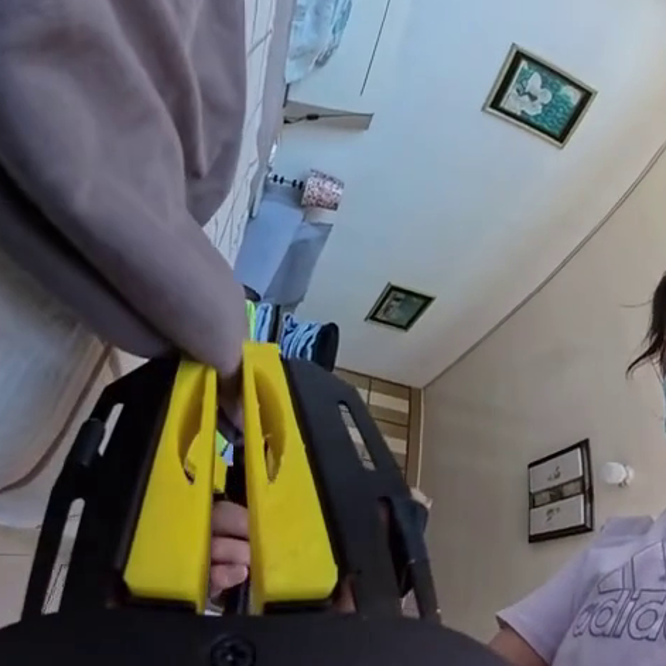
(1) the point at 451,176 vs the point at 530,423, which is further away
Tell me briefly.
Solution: Probably the point at 530,423.
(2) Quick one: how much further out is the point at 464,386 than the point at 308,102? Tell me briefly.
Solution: 1.84 m behind.
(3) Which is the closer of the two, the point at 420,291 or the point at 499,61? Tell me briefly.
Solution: That's the point at 499,61.
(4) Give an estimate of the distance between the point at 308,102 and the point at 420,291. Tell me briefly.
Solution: It's about 1.82 m.
